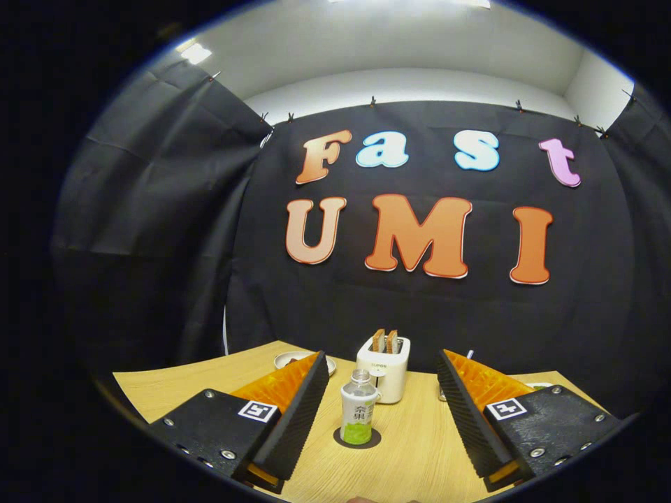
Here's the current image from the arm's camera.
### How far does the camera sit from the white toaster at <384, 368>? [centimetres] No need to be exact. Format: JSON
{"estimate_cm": 41}

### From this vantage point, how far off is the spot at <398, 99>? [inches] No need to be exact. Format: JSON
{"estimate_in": 40}

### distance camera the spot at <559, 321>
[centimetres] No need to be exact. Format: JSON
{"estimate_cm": 43}

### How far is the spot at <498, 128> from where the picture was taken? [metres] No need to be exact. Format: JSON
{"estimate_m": 0.66}

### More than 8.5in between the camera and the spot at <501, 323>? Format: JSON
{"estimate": true}

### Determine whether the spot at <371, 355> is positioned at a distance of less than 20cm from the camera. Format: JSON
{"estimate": false}

